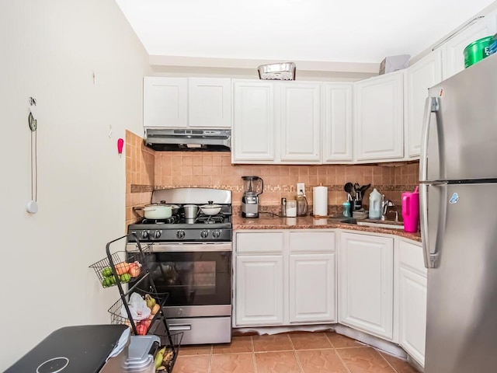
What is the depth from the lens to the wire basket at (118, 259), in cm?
146.5
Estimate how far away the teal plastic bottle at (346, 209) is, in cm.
265.9
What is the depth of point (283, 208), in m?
2.717
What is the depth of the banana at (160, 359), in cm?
158.3
